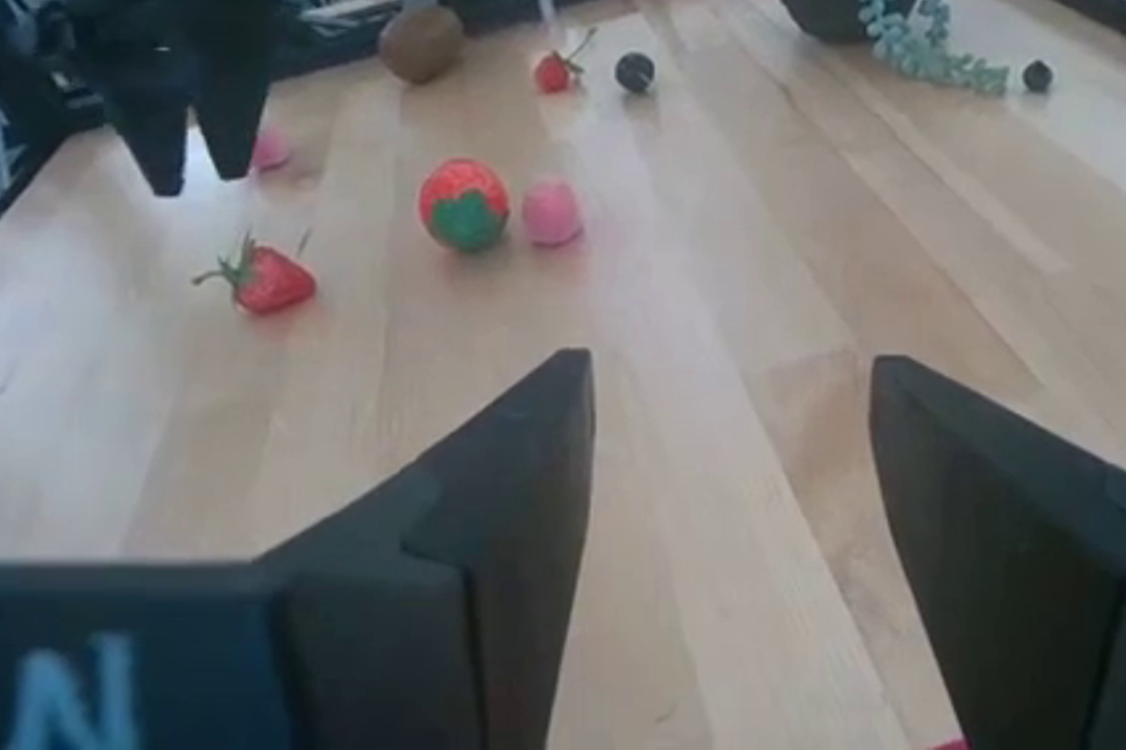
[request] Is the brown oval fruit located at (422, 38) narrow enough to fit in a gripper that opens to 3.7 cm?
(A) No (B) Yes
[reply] (A) No
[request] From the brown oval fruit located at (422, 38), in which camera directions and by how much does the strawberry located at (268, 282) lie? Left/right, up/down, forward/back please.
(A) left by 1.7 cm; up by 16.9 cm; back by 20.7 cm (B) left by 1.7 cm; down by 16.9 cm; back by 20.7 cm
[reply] (B) left by 1.7 cm; down by 16.9 cm; back by 20.7 cm
